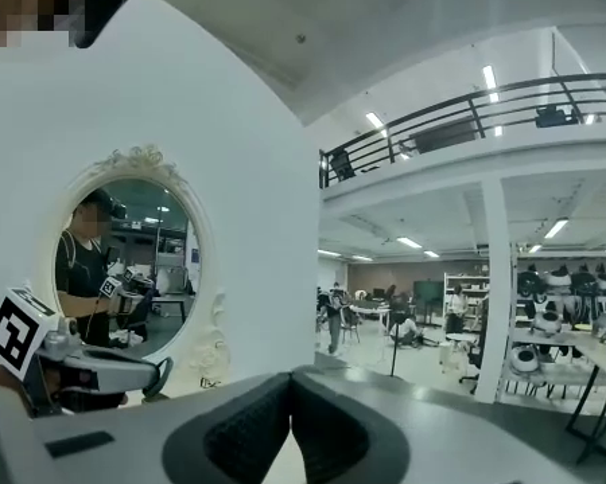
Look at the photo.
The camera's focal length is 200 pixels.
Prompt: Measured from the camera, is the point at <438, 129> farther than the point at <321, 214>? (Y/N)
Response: N.

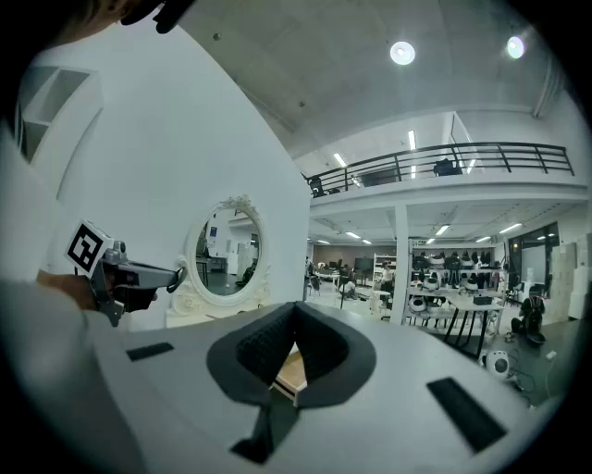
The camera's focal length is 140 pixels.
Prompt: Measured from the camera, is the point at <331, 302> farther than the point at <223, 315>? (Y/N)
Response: Y.

